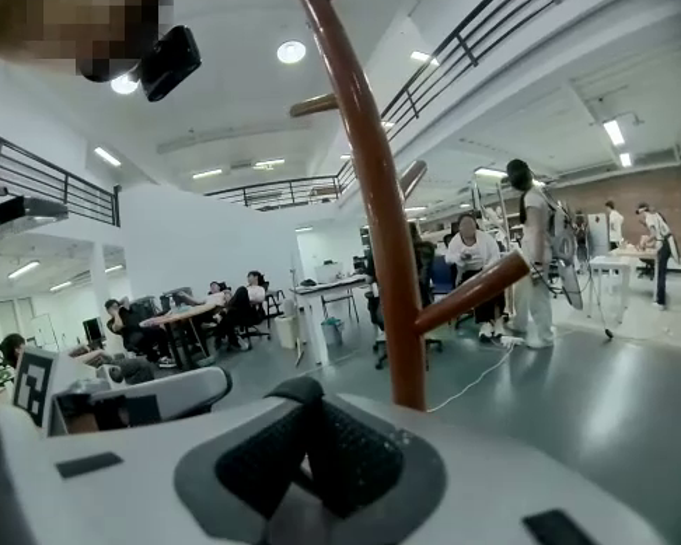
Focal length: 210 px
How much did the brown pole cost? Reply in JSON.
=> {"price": null, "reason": "The price can't be told from the photo."}
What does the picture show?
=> A wide-angle view of a bright, open workspace with people sitting and standing around tables, and a brown pole with pegs up close in front of a gripper.
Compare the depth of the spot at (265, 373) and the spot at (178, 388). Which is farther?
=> spot at (265, 373)
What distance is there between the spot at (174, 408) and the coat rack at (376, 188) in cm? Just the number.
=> 22.8
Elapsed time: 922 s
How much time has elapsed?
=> 922 s
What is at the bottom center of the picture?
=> A gripper with dark, textured fingers
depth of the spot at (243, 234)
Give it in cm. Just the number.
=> 434.4
